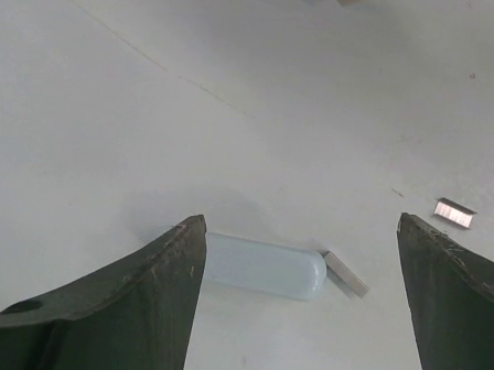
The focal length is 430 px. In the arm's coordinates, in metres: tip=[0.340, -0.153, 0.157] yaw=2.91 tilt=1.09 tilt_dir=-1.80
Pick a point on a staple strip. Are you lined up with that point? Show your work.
Staple strip: pixel (345, 274)
Going straight down, the gripper lands at: (300, 244)
Gap right in the picture ≈ 0.029 m
Gap up in the picture ≈ -0.020 m
Picture right, in the arm's axes = (cos(yaw), sin(yaw)) = (cos(2.91), sin(2.91)) = (-0.973, 0.230)
Picture up, in the arm's axes = (-sin(yaw), cos(yaw)) = (-0.230, -0.973)
Move = gap right × picture right + gap up × picture up = 0.029 × (-0.973, 0.230) + (-0.020) × (-0.230, -0.973) = (-0.024, 0.026) m
New position = tip + move = (0.340, -0.153) + (-0.024, 0.026) = (0.316, -0.127) m
Length of the move = √((-0.024)² + 0.026²) = 0.035 m
Lined up (within 0.02 m)? 0.035 ≥ 0.02, so no
